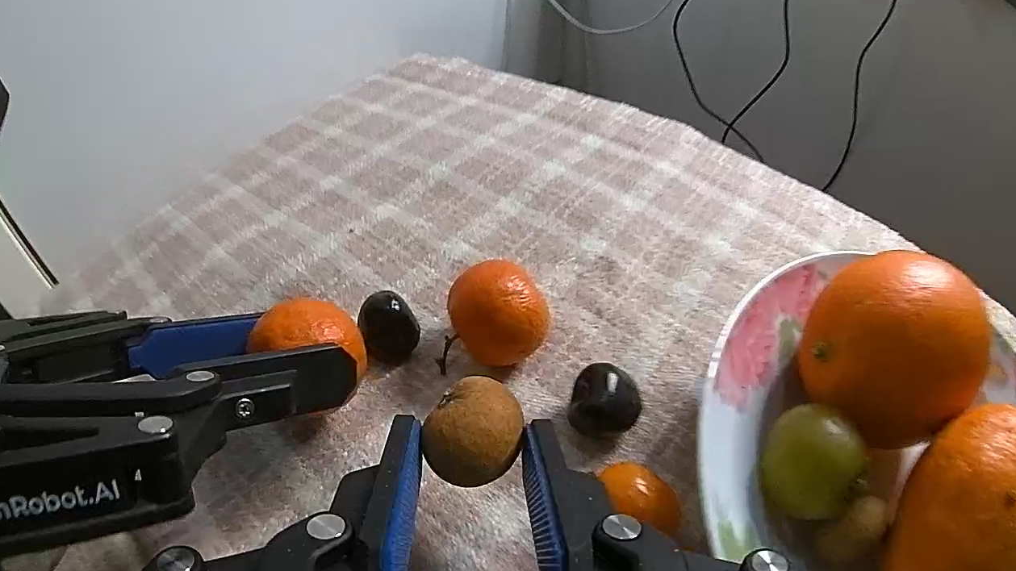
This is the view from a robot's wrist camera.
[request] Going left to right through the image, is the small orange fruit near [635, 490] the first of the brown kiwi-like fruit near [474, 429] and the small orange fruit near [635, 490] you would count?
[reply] no
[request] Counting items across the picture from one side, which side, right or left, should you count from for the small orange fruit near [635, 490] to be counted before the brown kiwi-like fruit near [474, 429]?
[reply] right
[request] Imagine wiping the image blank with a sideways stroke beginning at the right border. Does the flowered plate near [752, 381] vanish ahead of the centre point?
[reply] yes
